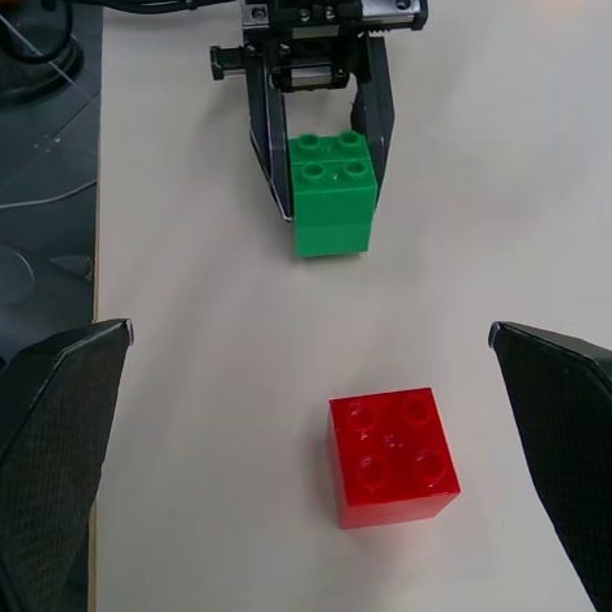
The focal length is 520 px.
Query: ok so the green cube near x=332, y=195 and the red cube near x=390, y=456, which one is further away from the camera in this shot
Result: the green cube
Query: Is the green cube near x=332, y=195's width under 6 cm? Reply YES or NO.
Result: YES
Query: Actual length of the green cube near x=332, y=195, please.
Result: roughly 4.6 cm
